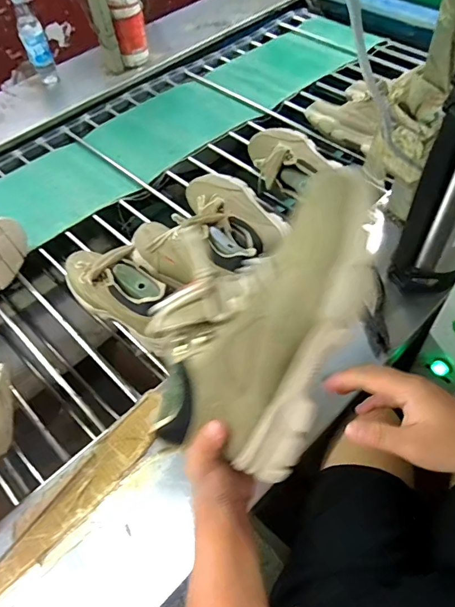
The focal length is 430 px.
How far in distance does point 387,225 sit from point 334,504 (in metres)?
0.594

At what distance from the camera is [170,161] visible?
117.7 cm

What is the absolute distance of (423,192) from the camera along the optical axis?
2.140ft

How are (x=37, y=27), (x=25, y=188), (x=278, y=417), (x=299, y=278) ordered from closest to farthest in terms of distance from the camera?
(x=299, y=278)
(x=278, y=417)
(x=25, y=188)
(x=37, y=27)

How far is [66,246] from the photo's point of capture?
1.006 meters

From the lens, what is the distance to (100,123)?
1328 mm

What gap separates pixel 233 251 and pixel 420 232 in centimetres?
30.7

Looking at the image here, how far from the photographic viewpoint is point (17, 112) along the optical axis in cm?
135.7

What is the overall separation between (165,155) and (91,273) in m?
0.593

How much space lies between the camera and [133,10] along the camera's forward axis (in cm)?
133.5

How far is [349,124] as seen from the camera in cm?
105.1

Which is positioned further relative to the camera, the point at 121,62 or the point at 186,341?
the point at 121,62

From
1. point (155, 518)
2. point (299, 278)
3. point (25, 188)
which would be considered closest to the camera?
point (299, 278)

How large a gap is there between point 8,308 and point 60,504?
35.59 inches

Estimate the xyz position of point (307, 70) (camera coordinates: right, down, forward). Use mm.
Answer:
(267, -752, 1508)

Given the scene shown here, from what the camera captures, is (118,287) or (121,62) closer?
(118,287)

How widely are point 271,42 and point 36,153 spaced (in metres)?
0.905

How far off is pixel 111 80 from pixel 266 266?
1.363m

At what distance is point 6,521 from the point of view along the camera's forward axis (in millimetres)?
579

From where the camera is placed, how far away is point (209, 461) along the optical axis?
1.215 feet

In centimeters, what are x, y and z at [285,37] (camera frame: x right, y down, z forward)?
(21.3, -92.6, 164.2)

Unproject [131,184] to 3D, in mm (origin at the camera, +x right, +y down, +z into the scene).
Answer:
(-233, -282, 1104)

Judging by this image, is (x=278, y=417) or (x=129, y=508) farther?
(x=129, y=508)
